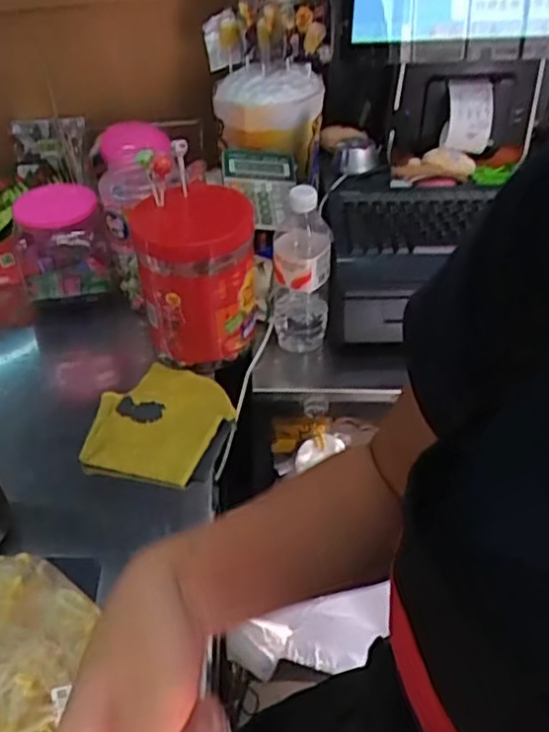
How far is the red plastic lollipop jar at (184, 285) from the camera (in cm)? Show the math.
Endpoints: (192, 182), (191, 366)
True size ≈ 23.9 cm
Size in pixels = sqrt((192 - 191)^2 + (366 - 182)^2) = 184 px
Focal length ≈ 680 px
Distance = focal length * true size / size in pixels = 680 * 23.9 / 184 = 88.3 cm
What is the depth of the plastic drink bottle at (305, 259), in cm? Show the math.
Endpoints: (301, 184), (299, 353)
True size ≈ 21.7 cm
Size in pixels = sqrt((301 - 299)^2 + (353 - 184)^2) = 169 px
Distance = focal length * true size / size in pixels = 680 * 21.7 / 169 = 87.3 cm
